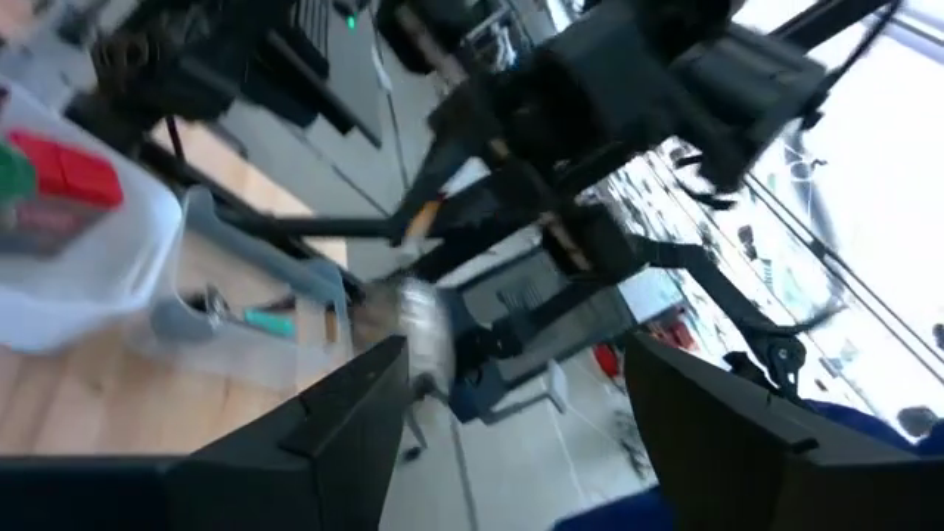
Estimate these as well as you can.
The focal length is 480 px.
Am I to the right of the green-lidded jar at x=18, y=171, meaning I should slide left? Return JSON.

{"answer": true}

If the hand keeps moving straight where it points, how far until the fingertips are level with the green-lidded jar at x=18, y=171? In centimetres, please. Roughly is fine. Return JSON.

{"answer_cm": 17}

